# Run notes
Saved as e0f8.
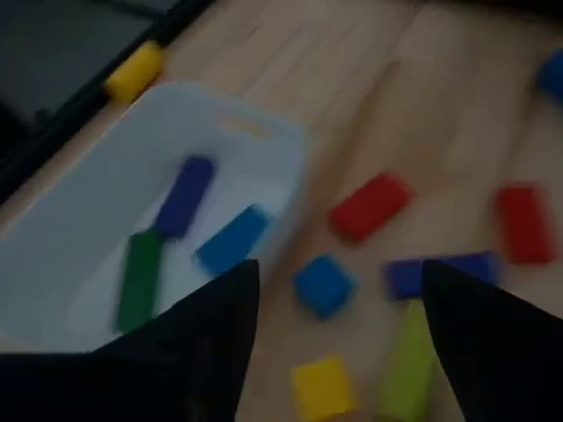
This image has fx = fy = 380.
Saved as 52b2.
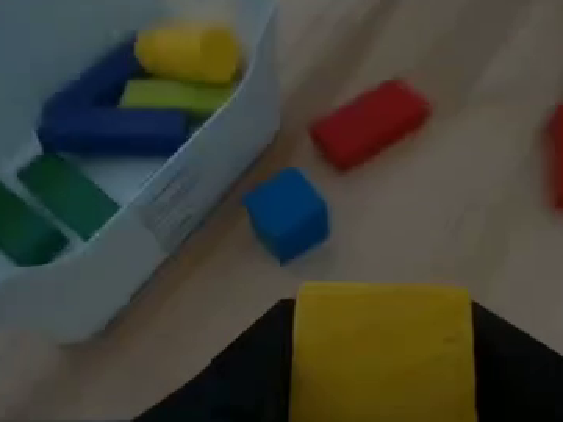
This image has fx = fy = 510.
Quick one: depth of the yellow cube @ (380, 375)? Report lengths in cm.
7.9
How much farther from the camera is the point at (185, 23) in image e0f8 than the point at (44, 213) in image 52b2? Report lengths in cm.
18.7
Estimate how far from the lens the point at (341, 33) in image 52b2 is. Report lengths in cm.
33.6
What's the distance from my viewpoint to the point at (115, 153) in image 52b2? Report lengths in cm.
29.0
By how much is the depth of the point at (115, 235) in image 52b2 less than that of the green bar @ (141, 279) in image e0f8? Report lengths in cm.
6.6
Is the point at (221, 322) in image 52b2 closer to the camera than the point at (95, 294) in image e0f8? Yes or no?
yes
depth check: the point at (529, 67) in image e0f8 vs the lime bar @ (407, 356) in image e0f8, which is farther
point at (529, 67) in image e0f8
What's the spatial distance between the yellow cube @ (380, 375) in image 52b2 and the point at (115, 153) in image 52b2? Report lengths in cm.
24.3
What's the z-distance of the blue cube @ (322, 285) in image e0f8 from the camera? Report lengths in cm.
24.6
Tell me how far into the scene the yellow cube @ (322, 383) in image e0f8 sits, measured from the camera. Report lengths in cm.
21.5
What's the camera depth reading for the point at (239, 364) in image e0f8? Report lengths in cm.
8.9
